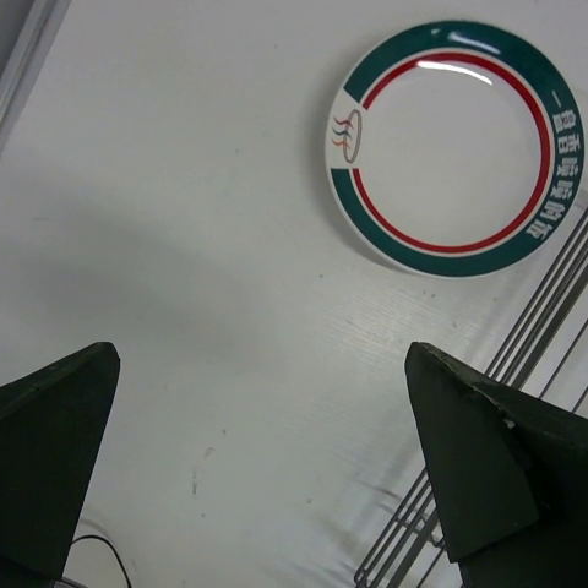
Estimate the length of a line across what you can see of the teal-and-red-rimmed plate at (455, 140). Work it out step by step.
Actual size ≈ 19.6 cm
Edges: (326, 148), (582, 148)
Size in the image = 582 - 326 = 256 px
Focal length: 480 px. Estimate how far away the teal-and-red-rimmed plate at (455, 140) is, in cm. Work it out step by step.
Distance from the camera = focal length × actual size / size in the image = 480 × 19.6 / 256 = 36.8 cm
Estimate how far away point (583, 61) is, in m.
0.39
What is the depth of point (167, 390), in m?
0.40
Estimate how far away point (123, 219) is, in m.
0.39
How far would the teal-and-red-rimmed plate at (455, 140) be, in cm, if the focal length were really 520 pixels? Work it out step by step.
Distance from the camera = focal length × actual size / size in the image = 520 × 19.6 / 256 = 39.8 cm
